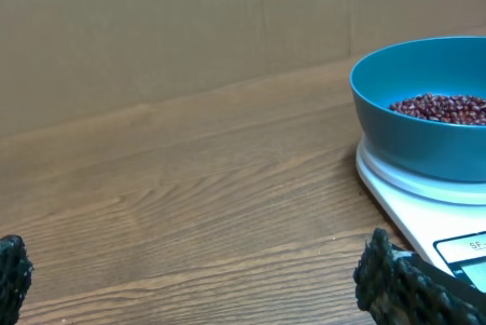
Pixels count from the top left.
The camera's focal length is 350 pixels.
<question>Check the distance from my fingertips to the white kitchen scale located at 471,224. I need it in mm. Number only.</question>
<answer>260</answer>
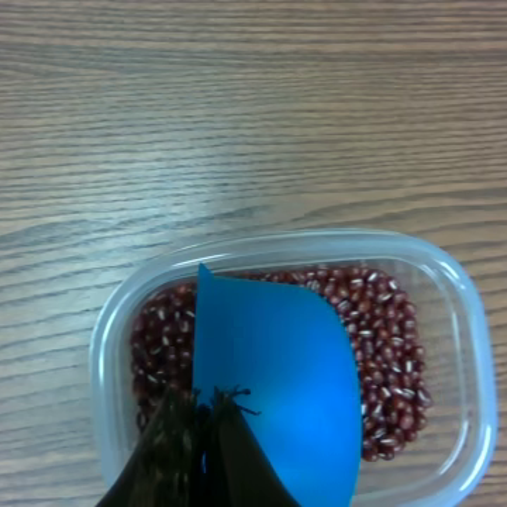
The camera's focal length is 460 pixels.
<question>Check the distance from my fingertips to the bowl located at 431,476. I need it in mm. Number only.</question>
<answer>145</answer>
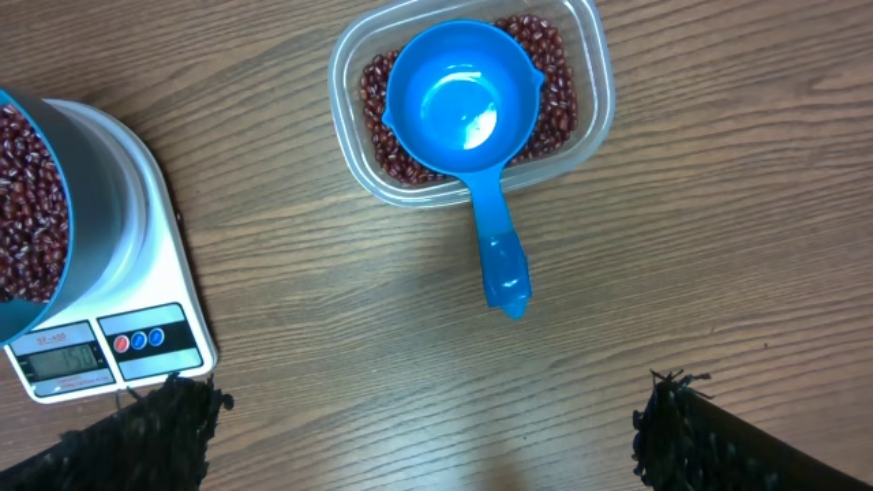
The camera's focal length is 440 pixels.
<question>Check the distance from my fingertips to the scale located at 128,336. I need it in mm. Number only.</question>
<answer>335</answer>
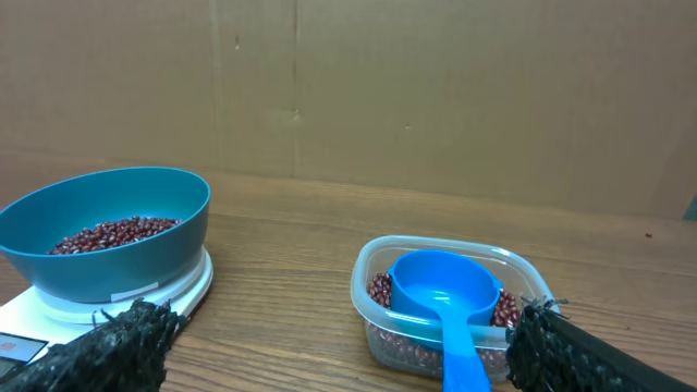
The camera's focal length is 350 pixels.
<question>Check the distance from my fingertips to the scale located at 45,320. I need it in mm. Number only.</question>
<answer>328</answer>
